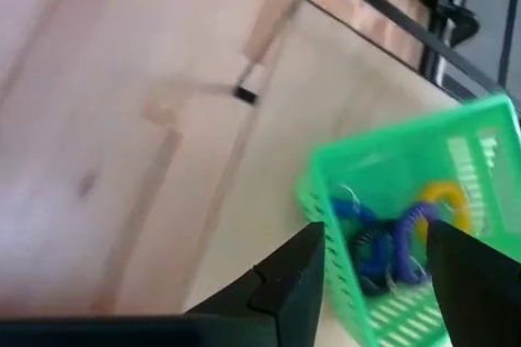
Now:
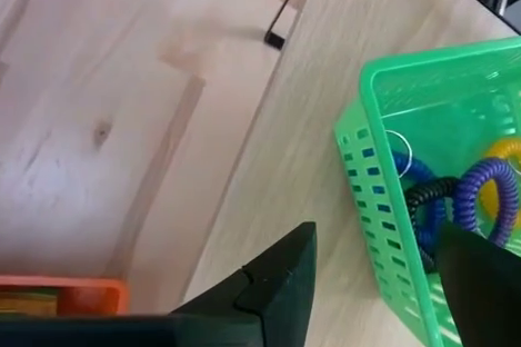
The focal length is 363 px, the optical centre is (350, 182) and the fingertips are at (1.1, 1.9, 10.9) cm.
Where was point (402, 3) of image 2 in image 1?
[349, 78]
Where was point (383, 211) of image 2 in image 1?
[332, 254]
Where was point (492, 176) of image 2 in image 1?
[424, 215]
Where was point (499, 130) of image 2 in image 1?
[431, 175]
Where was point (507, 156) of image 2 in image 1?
[437, 197]
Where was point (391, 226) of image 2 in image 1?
[338, 265]
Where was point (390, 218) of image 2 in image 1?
[337, 259]
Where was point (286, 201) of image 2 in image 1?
[258, 241]
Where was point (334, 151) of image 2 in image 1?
[297, 202]
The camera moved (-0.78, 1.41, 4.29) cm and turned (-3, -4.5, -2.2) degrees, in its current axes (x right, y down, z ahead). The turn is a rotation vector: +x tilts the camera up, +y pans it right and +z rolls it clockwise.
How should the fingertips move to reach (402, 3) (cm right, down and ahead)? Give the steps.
Same point in image 1: (349, 78)
Lens distortion: small
Corrected for the turn = (349, 78) rotated by (3, 4.5, 2.2) degrees = (382, 57)
Shift in y = 57 - 3 = 54 px
Pixels from centre = 57 - 182 = -125 px
Depth = (focal length * move down - pixels from centre * move ahead) / shift = (363 * 1.41 - (-125) * 4.29) / 54 = (511.83 - (-536.25)) / 54 = 1048.08 / 54 = 19.4 cm
Right of the camera = (x - centre x) * depth / focal length = (402 - 350) * 19.4 / 363 = 2.8 cm
Down from the camera = (y - centre y) * depth / focal length = (3 - 182) * 19.4 / 363 = -9.6 cm
Offset = (right, down, depth) - fingertips = (2.8, -9.6, 19.4) - (1.1, 1.9, 10.9) = (1.7, -11.5, 8.5) cm
Between the fingers? no
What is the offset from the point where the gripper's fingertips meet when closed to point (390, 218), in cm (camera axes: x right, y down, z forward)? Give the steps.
Same point in image 1: (337, 259)
Lens distortion: small
Corrected for the turn = (337, 259) rotated by (3, 4.5, 2.2) degrees = (363, 239)
Shift in x = 363 - 390 = -27 px
Pixels from centre = 363 - 350 = 13 px
Depth = (focal length * move right - pixels from centre * move ahead) / shift = (363 * (-0.78) - 13 * 4.29) / (-27) = (-283.14 - 55.77) / (-27) = -338.91 / (-27) = 12.6 cm
Right of the camera = (x - centre x) * depth / focal length = (390 - 350) * 12.6 / 363 = 1.4 cm
Down from the camera = (y - centre y) * depth / focal length = (218 - 182) * 12.6 / 363 = 1.2 cm
Offset = (right, down, depth) - fingertips = (1.4, 1.2, 12.6) - (1.1, 1.9, 10.9) = (0.3, -0.7, 1.7) cm
Between the fingers? no
